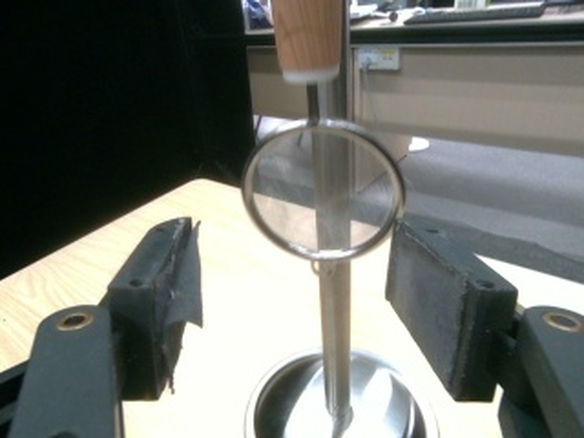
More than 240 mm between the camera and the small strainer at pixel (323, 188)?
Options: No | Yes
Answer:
No
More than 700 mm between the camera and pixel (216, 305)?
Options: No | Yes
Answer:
No
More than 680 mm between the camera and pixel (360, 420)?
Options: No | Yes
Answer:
No
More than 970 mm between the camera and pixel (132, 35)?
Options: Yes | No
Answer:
Yes
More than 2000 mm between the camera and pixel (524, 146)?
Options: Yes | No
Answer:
No
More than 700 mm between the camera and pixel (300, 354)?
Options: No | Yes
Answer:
No
